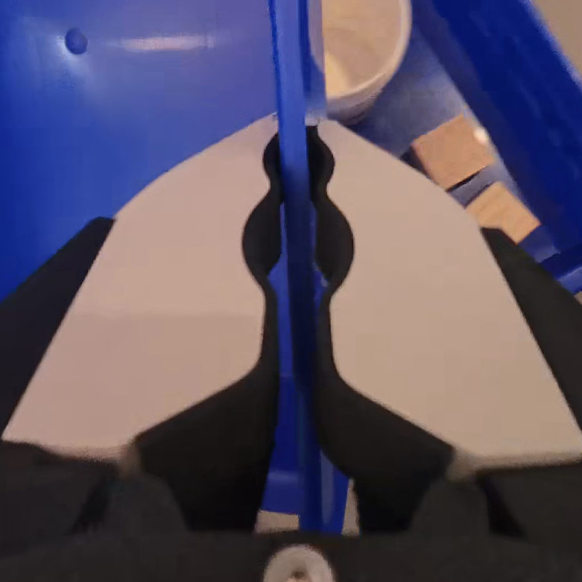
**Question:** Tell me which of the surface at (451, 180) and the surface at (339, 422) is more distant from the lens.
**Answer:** the surface at (451, 180)

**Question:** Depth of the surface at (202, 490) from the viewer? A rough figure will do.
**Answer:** 8 centimetres

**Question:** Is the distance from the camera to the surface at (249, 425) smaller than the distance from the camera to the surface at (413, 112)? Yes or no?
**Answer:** yes

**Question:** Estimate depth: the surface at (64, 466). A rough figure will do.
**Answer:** 7 centimetres

